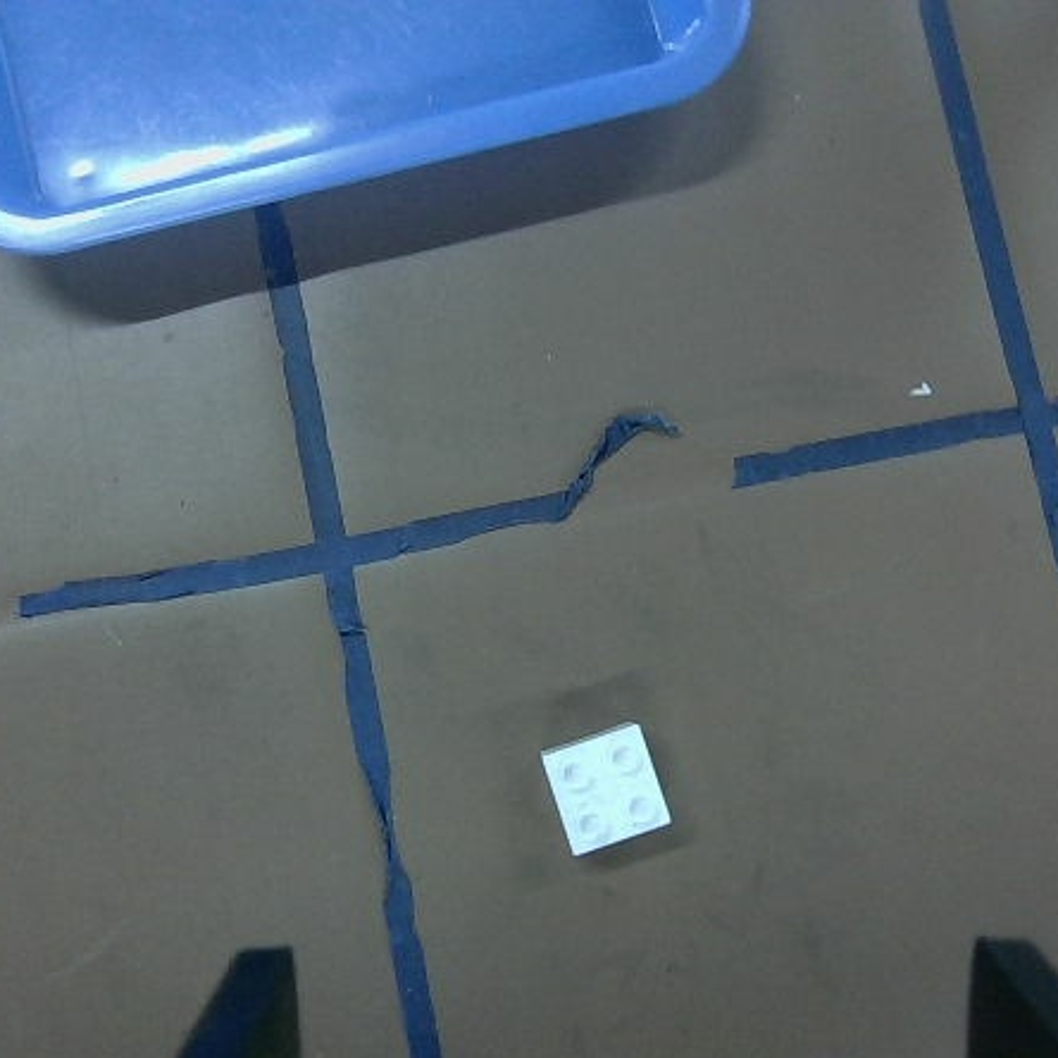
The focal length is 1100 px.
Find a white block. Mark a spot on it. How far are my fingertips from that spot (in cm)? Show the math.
Where the fingertips would meet: pixel (629, 978), depth ≈ 16.0 cm
White block: pixel (601, 775), depth ≈ 33.4 cm
Ahead = object depth - fingertip depth = 33.4 - 16.0 = 17.4 cm
Right of the fingertips ≈ 0.3 cm
Down from the fingertips ≈ 0.4 cm
Distance = √(ahead² + right² + down²) = √(17.4² + 0.3² + 0.4²) = 17.4 cm
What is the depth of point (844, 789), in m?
0.355
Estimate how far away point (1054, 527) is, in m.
0.365
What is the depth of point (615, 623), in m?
0.358
